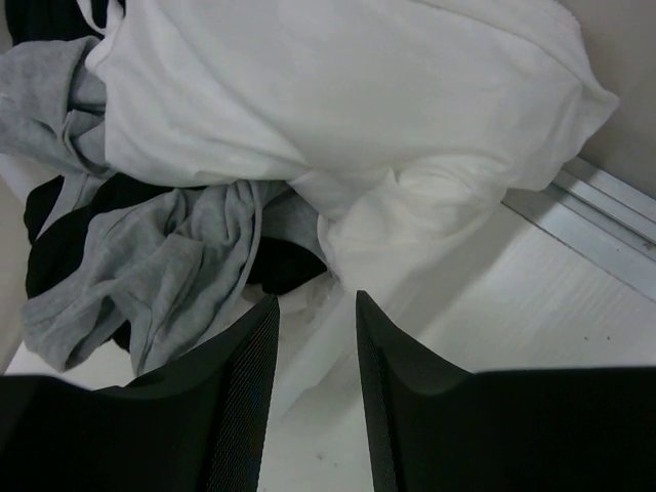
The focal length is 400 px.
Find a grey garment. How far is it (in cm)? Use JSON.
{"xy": [53, 101], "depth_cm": 26.6}
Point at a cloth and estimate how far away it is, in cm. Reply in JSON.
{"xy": [400, 112], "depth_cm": 18.7}
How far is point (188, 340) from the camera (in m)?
0.23
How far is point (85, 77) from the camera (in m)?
0.25
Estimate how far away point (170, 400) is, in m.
0.06
